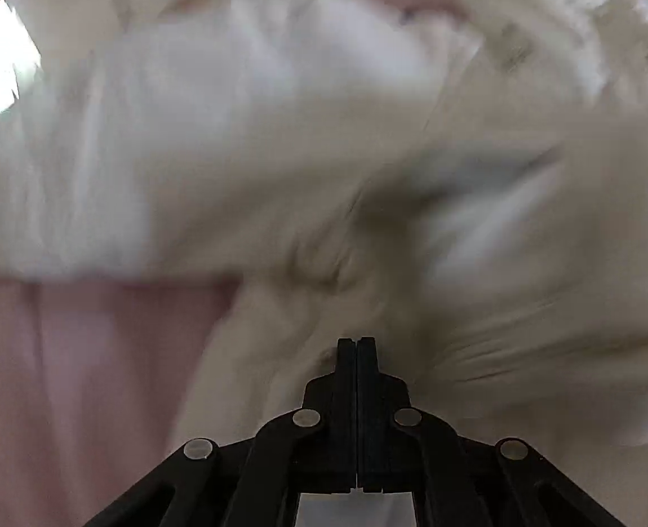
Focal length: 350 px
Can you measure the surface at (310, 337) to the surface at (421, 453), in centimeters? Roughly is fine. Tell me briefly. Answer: The real-world distance between the surface at (310, 337) and the surface at (421, 453) is approximately 7 centimetres.
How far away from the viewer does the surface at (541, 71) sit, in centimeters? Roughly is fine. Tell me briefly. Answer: Along the camera's viewing axis, the surface at (541, 71) is 17 centimetres out.
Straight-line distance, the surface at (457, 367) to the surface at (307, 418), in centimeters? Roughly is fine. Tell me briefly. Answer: Going straight from the surface at (457, 367) to the surface at (307, 418) covers 6 centimetres.
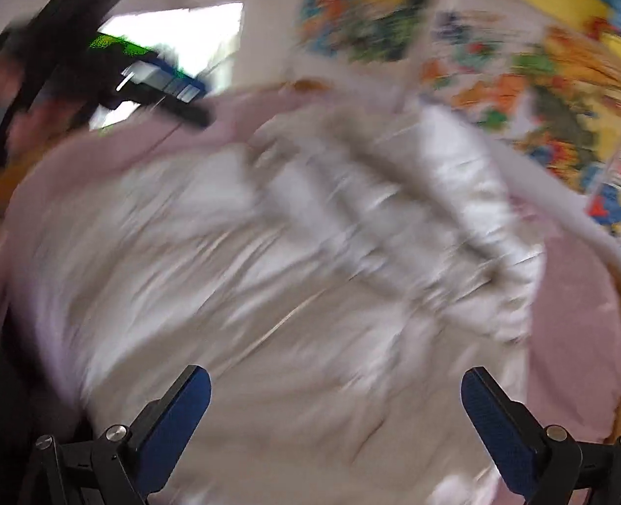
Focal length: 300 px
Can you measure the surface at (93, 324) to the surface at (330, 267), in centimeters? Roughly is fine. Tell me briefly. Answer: The real-world distance between the surface at (93, 324) and the surface at (330, 267) is approximately 25 centimetres.
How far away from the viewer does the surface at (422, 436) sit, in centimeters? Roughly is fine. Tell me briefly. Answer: Along the camera's viewing axis, the surface at (422, 436) is 19 centimetres out.
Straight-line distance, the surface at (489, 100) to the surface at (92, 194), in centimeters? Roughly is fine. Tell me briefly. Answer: Going straight from the surface at (489, 100) to the surface at (92, 194) covers 82 centimetres.
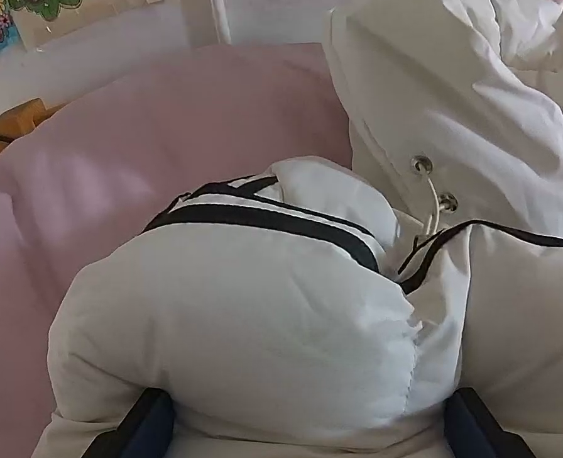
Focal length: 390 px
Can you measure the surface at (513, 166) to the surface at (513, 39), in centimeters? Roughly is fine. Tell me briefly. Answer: The real-world distance between the surface at (513, 166) and the surface at (513, 39) is approximately 19 centimetres.
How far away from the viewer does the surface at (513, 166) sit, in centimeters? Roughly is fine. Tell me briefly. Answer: Along the camera's viewing axis, the surface at (513, 166) is 14 centimetres out.
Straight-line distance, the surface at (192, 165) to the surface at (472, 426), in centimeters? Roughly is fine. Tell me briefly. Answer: Going straight from the surface at (192, 165) to the surface at (472, 426) covers 20 centimetres.
